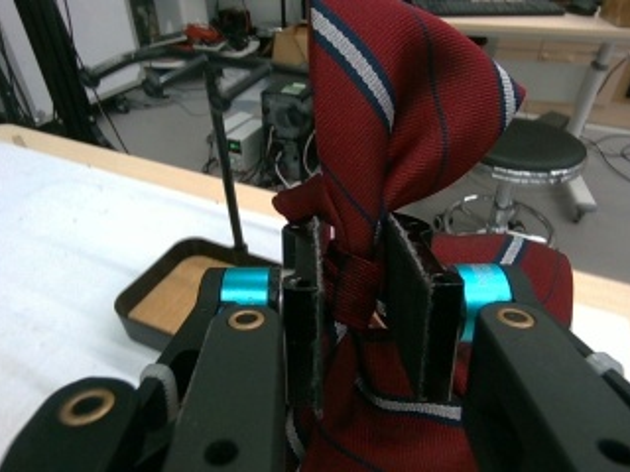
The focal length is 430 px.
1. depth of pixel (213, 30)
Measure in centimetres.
It's about 266.4 centimetres away.
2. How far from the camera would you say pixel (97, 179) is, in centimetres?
Maybe 51.0 centimetres.
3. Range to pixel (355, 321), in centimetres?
Pixel (355, 321) sits about 10.7 centimetres away.
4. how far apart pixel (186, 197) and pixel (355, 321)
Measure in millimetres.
About 409 millimetres apart.
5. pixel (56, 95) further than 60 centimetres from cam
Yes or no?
yes
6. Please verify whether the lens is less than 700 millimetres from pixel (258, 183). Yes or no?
no
